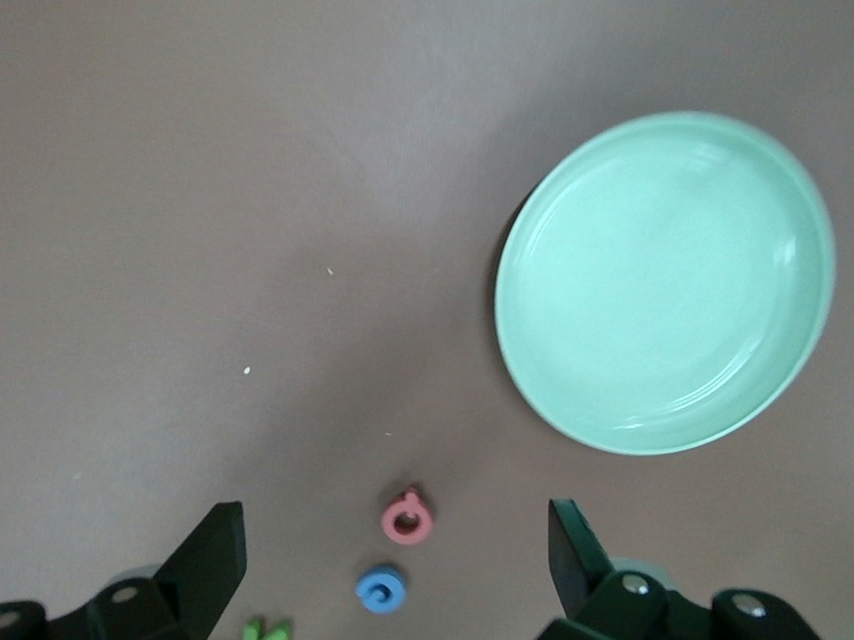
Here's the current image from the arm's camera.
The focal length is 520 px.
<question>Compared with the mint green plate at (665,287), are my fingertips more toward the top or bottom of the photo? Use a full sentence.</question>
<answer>The fingertips are nearer the bottom of the photo than the mint green plate at (665,287).</answer>
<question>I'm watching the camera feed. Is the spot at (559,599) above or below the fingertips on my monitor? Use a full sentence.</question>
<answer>The spot at (559,599) appears below the fingertips in the photo.</answer>
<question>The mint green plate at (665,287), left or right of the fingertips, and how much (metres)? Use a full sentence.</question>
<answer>The sideways correction needed to align the end effector with the mint green plate at (665,287) is 0.158 m right.</answer>
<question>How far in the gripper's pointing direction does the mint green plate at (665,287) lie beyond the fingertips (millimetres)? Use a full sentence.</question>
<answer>The axial distance from the jaws to the mint green plate at (665,287) is 161 mm.</answer>
